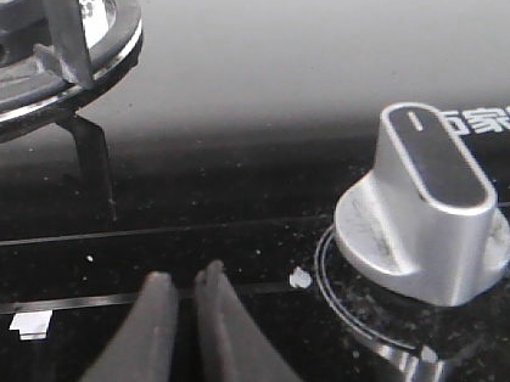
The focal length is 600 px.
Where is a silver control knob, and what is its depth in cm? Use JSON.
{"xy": [425, 211], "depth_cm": 13.3}
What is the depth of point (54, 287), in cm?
17.8
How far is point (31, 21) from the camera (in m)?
0.30
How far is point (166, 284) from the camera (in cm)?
10.5
